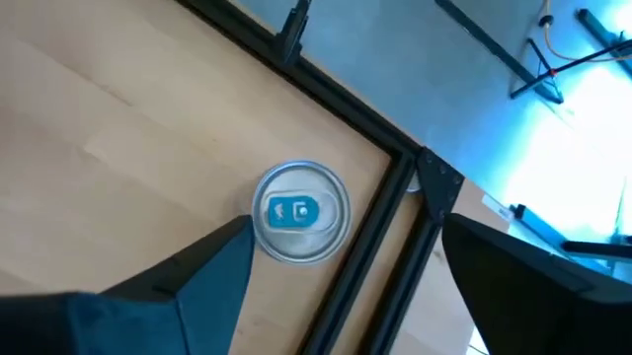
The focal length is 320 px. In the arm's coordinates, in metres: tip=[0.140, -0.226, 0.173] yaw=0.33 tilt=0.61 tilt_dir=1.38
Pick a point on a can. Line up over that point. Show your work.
Can: pixel (301, 206)
Going straight down, the gripper lands at: (300, 230)
Error right in the image: about 0.000 m
Error up in the image: about 0.012 m
Image right, in the arm's axes = (cos(yaw), sin(yaw)) = (cos(0.33), sin(0.33)) = (0.946, 0.324)
Image up, in the arm's axes = (-sin(yaw), cos(yaw)) = (-0.324, 0.946)
Move = error right * image right + error up * image up = 0.000 * (0.946, 0.324) + 0.012 * (-0.324, 0.946) = (-0.004, 0.011) m
Target = tip + move = (0.140, -0.226) + (-0.004, 0.011) = (0.136, -0.215) m
Distance to move = sqrt((-0.004)^2 + 0.011^2) = 0.012 m
Already lined up (within 0.02 m)? 0.012 < 0.02, so yes
